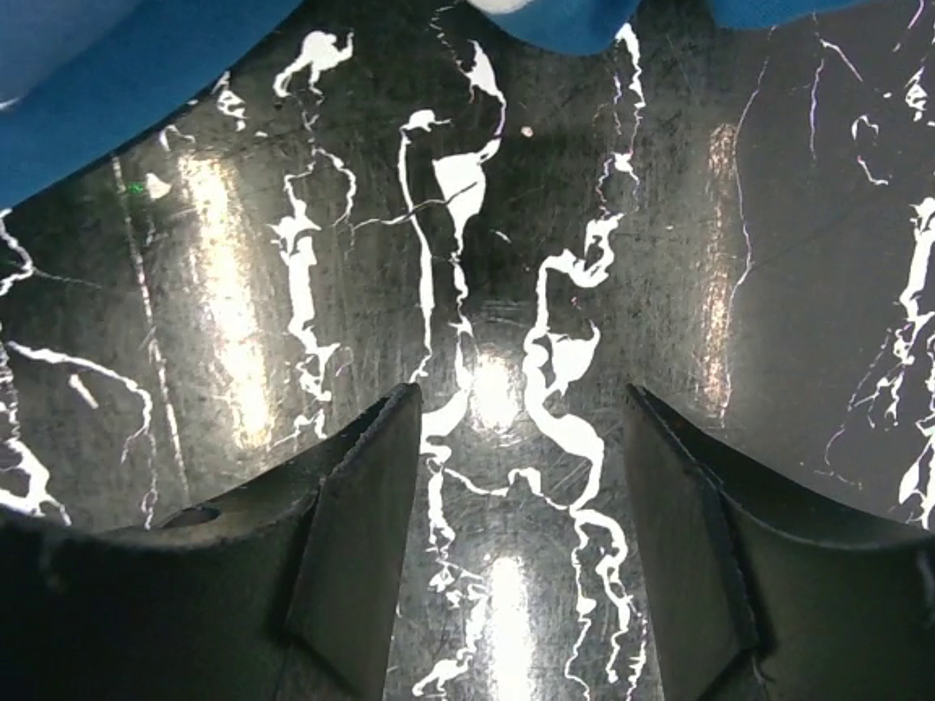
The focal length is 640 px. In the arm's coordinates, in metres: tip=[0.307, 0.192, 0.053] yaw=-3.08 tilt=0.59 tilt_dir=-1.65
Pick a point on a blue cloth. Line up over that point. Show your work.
Blue cloth: at (192, 4)
Where the gripper would land: (506, 340)
Gap right in the picture: about -0.070 m
Gap up in the picture: about 0.088 m
Picture right, in the arm's axes = (cos(yaw), sin(yaw)) = (cos(-3.08), sin(-3.08)) = (-0.998, -0.062)
Picture up, in the arm's axes = (-sin(yaw), cos(yaw)) = (0.062, -0.998)
Move = gap right * picture right + gap up * picture up = -0.070 * (-0.998, -0.062) + 0.088 * (0.062, -0.998) = (0.075, -0.083) m
Goal = tip + move = (0.307, 0.192) + (0.075, -0.083) = (0.382, 0.109) m
Length of the move = sqrt(0.075^2 + (-0.083)^2) = 0.112 m
Lined up already (within 0.02 m)? 0.112 >= 0.02, so no
